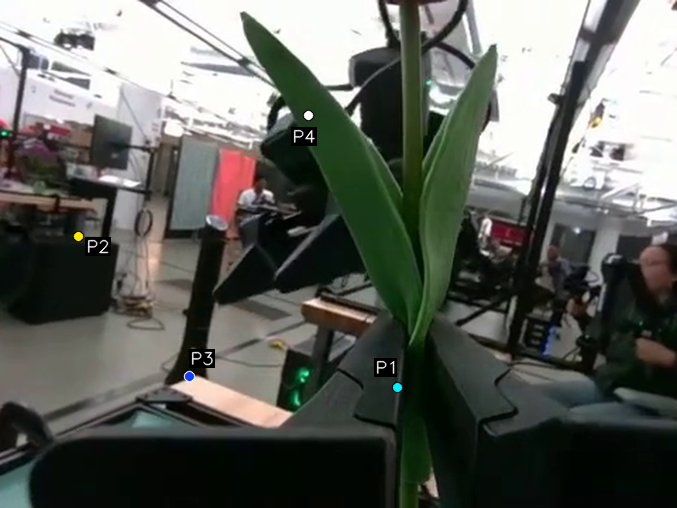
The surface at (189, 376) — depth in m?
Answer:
2.75 meters.
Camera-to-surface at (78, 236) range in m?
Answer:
3.64 meters.
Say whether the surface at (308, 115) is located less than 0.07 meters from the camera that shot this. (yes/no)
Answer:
No.
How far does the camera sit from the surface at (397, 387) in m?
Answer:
0.07 meters.
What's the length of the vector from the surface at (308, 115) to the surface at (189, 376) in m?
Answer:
2.89 meters.
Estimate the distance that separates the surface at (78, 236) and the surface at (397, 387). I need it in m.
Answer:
4.10 meters.
